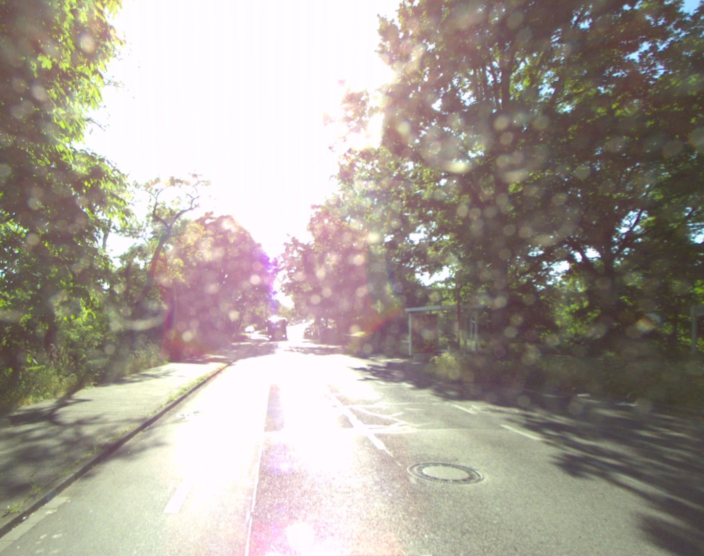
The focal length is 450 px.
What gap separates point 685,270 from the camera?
18.9 meters

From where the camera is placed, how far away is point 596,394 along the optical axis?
35.1 ft

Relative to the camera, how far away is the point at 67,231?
7293 millimetres

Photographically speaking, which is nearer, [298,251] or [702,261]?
[702,261]

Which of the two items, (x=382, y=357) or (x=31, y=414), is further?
(x=382, y=357)

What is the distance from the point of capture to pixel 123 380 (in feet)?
42.5

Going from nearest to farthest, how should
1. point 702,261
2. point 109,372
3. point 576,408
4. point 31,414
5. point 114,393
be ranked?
point 31,414 < point 576,408 < point 114,393 < point 109,372 < point 702,261

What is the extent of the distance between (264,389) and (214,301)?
30165 mm

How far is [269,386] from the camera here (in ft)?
40.6

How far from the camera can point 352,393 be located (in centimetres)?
1117

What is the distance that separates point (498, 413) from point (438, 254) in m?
22.4

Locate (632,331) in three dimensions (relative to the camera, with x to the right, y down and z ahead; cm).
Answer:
(1281, 270, 2345)

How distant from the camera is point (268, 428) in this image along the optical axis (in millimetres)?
7273

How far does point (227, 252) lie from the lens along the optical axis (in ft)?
136

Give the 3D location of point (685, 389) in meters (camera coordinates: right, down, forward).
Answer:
(6.19, 2.21, 9.54)

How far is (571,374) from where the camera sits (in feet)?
40.3

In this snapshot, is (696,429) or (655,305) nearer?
(696,429)

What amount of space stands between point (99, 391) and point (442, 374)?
9.92 metres

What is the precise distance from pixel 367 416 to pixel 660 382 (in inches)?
251

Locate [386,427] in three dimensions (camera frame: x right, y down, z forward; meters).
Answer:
(0.52, 2.52, 7.43)

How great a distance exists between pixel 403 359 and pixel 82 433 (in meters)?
17.4

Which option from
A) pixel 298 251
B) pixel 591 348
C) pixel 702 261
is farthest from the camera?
pixel 298 251

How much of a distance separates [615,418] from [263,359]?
17.5 m
